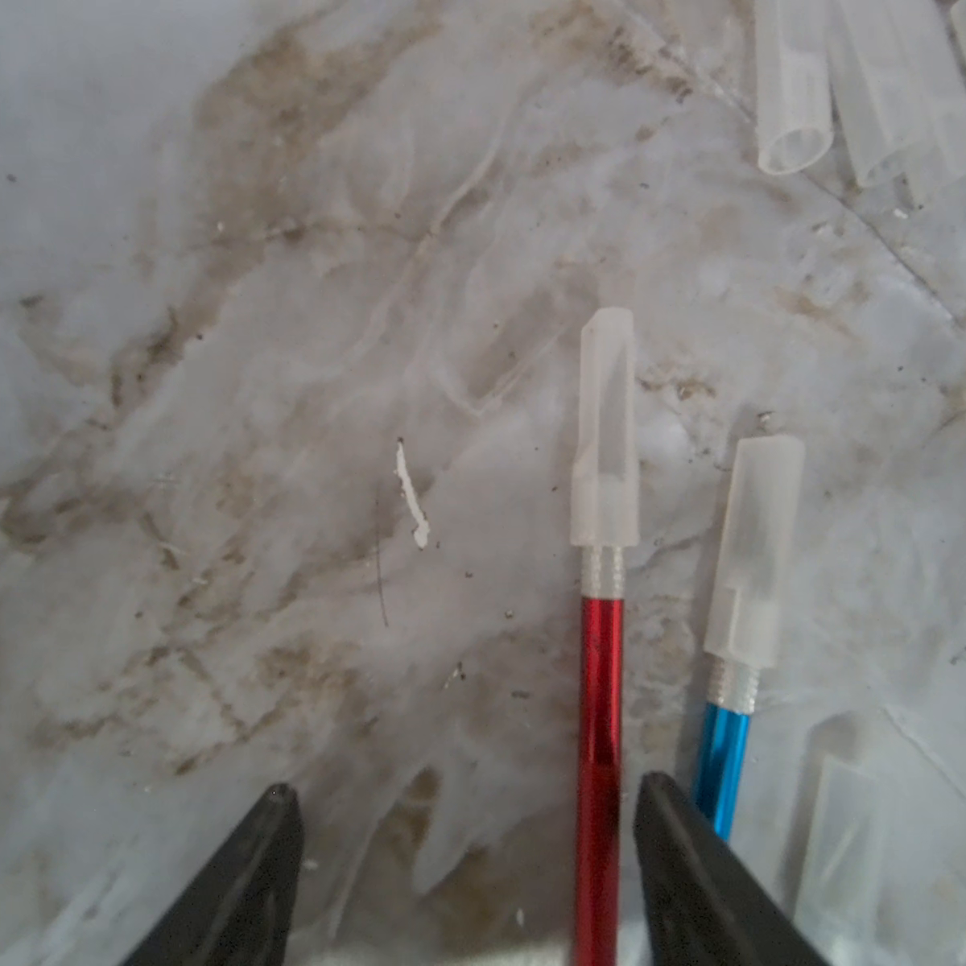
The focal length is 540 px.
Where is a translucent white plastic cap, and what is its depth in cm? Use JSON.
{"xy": [606, 474], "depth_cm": 10.7}
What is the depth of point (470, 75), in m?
0.107
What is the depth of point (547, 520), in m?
0.106
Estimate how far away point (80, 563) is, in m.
0.095
